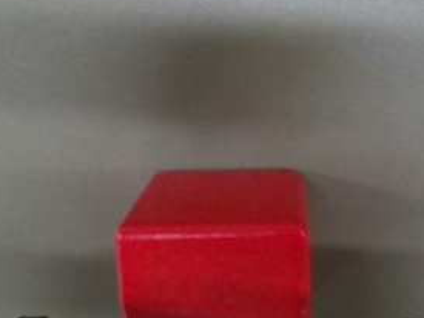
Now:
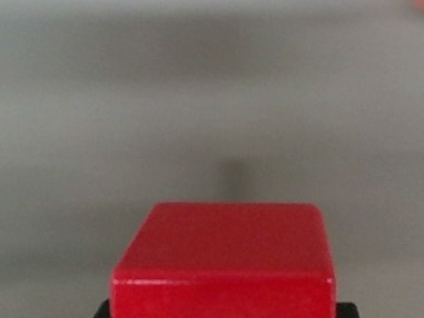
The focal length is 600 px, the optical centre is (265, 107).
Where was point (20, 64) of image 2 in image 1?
out of view
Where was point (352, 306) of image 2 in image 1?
on the gripper
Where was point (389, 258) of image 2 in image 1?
out of view
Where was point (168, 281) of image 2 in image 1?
moved
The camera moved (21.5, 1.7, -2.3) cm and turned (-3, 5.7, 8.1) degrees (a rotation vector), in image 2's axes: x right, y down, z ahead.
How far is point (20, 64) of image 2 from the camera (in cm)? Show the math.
In image 1: out of view, so can't triangulate
Depth: about 23.2 cm
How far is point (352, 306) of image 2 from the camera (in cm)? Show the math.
In image 1: it moves with the camera, so can't triangulate
Depth: about 15.2 cm
